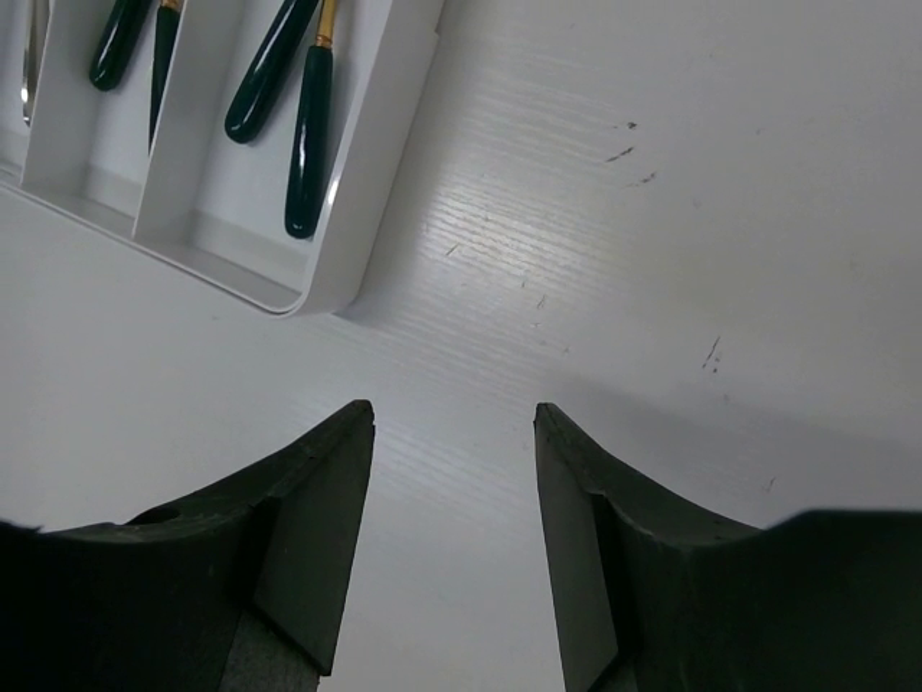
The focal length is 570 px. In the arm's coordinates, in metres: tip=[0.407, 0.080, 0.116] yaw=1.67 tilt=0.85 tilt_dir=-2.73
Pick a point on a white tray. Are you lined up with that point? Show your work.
White tray: pixel (196, 202)
Spot straight below the gripper: (542, 370)
Gap right in the picture ≈ -0.183 m
Gap up in the picture ≈ 0.082 m
Picture right, in the arm's axes = (cos(yaw), sin(yaw)) = (cos(1.67), sin(1.67)) = (-0.099, 0.995)
Picture up, in the arm's axes = (-sin(yaw), cos(yaw)) = (-0.995, -0.099)
Move = gap right × picture right + gap up × picture up = -0.183 × (-0.099, 0.995) + 0.082 × (-0.995, -0.099) = (-0.063, -0.190) m
New position = tip + move = (0.407, 0.080) + (-0.063, -0.190) = (0.344, -0.110) m
Distance to move = √((-0.063)² + (-0.190)²) = 0.200 m
Lined up (within 0.02 m)? 0.200 ≥ 0.02, so no
